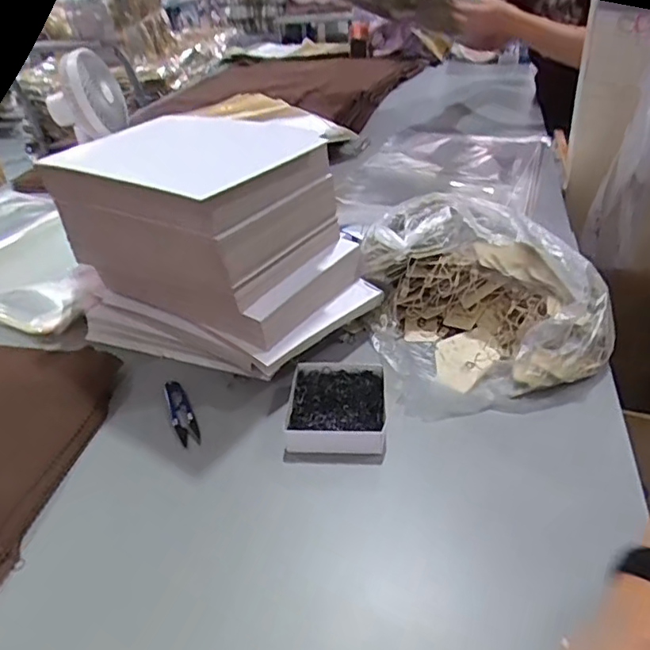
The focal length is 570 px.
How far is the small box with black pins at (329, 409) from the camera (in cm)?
58.9
